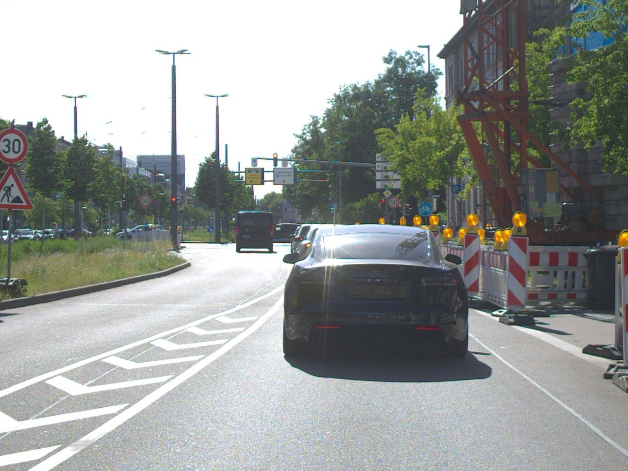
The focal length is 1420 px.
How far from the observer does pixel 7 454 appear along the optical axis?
9202mm

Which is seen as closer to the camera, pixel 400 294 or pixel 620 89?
pixel 400 294

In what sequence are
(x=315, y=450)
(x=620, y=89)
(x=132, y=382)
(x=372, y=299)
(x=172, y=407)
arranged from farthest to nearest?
(x=620, y=89) > (x=372, y=299) > (x=132, y=382) > (x=172, y=407) > (x=315, y=450)

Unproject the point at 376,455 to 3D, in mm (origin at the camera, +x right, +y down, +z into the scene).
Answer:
(405, 1425, 9245)

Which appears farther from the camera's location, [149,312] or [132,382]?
[149,312]

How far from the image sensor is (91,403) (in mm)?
11580

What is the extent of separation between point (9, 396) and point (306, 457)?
3.72 metres

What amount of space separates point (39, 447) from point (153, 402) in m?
2.31

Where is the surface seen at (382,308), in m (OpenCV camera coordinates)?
(0.69, 0.73, 14.16)

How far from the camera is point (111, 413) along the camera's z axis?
435 inches

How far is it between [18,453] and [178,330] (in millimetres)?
9857

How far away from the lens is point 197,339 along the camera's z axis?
58.0 feet

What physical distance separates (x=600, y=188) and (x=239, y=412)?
2130cm

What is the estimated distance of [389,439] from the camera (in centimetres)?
996

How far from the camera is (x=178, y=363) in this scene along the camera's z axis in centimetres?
1460

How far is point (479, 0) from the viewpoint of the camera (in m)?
31.2

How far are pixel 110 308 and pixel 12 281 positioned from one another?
155 inches

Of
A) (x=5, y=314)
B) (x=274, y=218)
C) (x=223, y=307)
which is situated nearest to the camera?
(x=5, y=314)

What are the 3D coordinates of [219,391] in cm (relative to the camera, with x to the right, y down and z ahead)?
(-83, 136, 1248)

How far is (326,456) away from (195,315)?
12609mm

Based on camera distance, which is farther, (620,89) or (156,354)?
(620,89)

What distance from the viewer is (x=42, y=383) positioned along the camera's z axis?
1288cm

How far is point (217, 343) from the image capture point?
17.1 metres
